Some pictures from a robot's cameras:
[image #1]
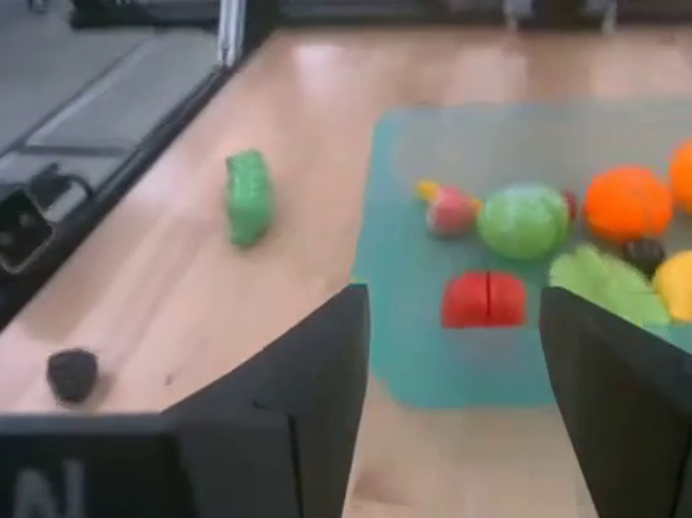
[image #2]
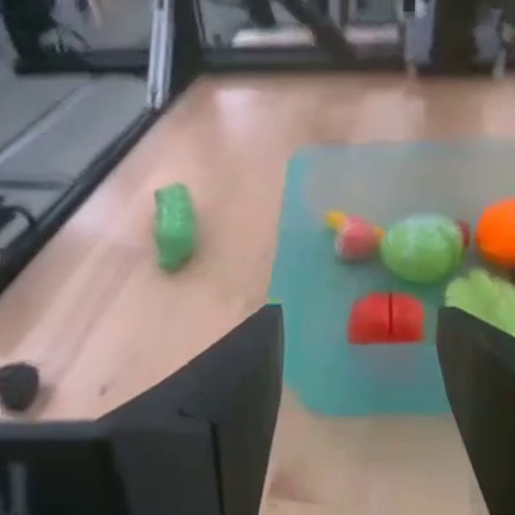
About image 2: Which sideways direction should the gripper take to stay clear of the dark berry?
right
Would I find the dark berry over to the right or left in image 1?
left
